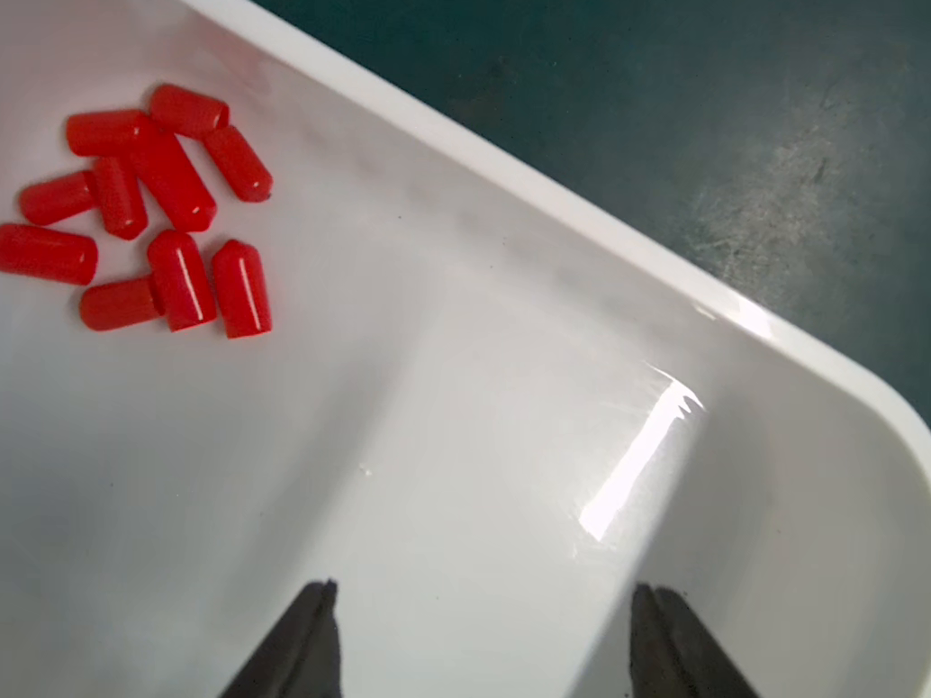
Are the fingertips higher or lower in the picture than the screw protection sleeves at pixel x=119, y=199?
In the picture, the fingertips appear lower than the screw protection sleeves at pixel x=119, y=199.

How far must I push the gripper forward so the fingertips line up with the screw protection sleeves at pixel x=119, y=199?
Approx. 8.4 cm.

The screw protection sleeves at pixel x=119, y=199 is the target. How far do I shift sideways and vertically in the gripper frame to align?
It's 9.5 cm left and 3.7 cm up.

